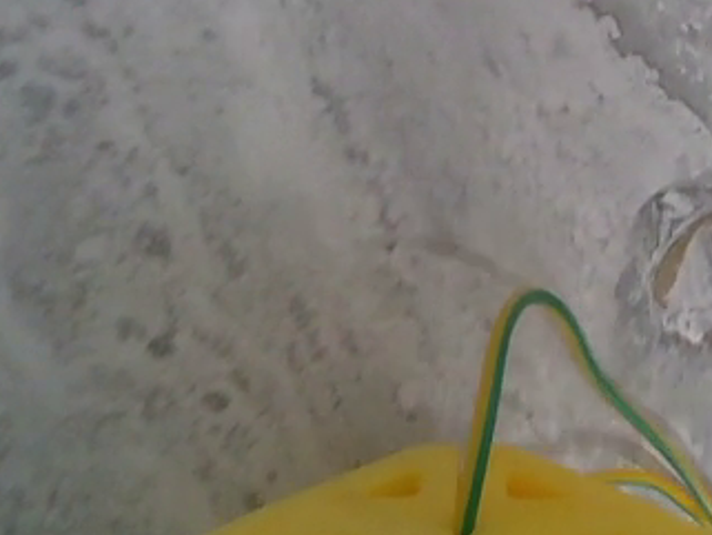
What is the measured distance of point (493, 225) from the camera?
0.096 meters

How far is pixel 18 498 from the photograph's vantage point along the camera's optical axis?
0.290 ft

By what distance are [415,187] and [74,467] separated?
0.141 feet

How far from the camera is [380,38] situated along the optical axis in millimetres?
87

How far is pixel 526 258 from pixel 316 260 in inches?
0.96

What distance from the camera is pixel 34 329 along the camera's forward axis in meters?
0.085

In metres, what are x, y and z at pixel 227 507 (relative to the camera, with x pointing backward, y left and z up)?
(-0.095, 0.013, -0.024)

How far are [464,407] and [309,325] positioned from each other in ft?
0.070

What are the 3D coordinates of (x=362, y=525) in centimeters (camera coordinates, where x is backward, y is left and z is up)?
(-7.6, -0.1, -2.1)

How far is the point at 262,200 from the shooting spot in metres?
0.088

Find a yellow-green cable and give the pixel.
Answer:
(566, 325)

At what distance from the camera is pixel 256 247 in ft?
0.291

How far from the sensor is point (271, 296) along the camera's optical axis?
0.090 metres

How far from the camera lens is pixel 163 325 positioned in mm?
88
